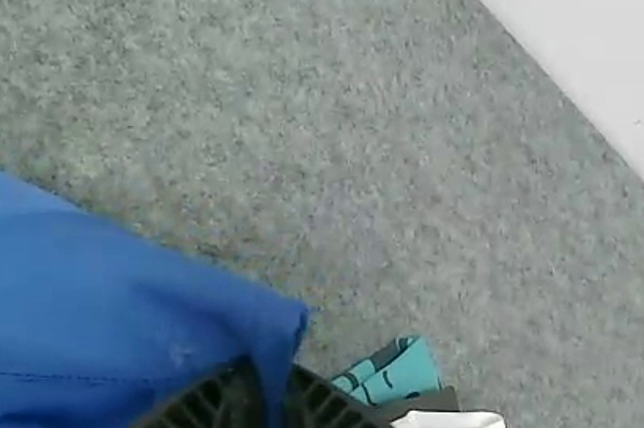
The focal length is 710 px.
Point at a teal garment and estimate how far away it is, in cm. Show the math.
Location: (400, 372)
Endpoints: (379, 352), (391, 400)
Size in pixels = √((391 - 379)² + (400 - 352)²) = 49 px
Physical size ≈ 2.7 cm
Distance = focal length · physical size / size in pixels = 710 · 2.7 / 49 = 39.1 cm
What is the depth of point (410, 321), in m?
0.405
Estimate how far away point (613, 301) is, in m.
0.514
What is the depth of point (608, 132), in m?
0.526
